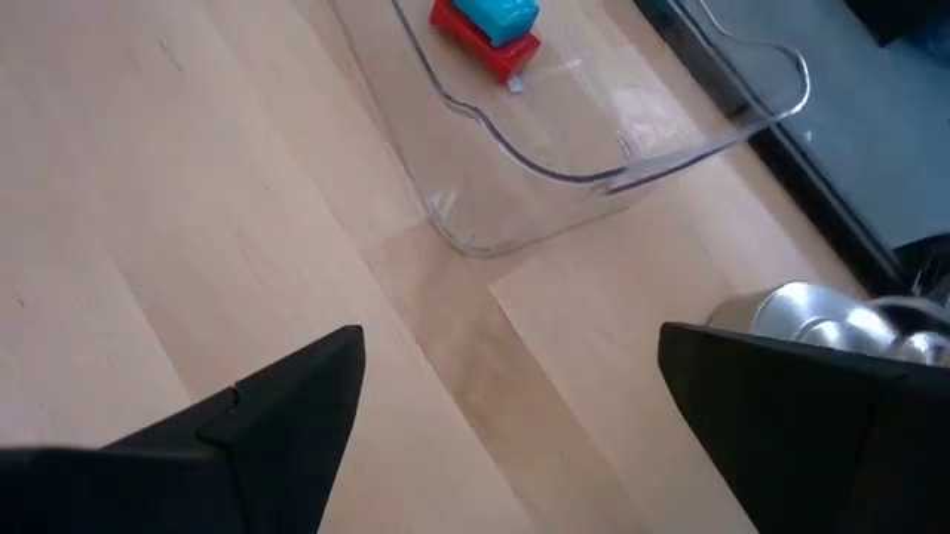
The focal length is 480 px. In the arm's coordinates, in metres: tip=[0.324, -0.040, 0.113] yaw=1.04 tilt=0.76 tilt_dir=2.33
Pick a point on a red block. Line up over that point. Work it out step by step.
Red block: at (506, 58)
Going straight down, the gripper lands at: (423, 399)
Gap right in the image ≈ 0.038 m
Gap up in the image ≈ 0.195 m
Image right, in the arm's axes = (cos(yaw), sin(yaw)) = (cos(1.04), sin(1.04)) = (0.506, 0.862)
Image up, in the arm's axes = (-sin(yaw), cos(yaw)) = (-0.862, 0.506)
Move = gap right × image right + gap up × image up = 0.038 × (0.506, 0.862) + 0.195 × (-0.862, 0.506) = (-0.149, 0.131) m
New position = tip + move = (0.324, -0.040) + (-0.149, 0.131) = (0.175, 0.091) m
Length of the move = √((-0.149)² + 0.131²) = 0.198 m
Already lined up (within 0.02 m)? 0.198 ≥ 0.02, so no
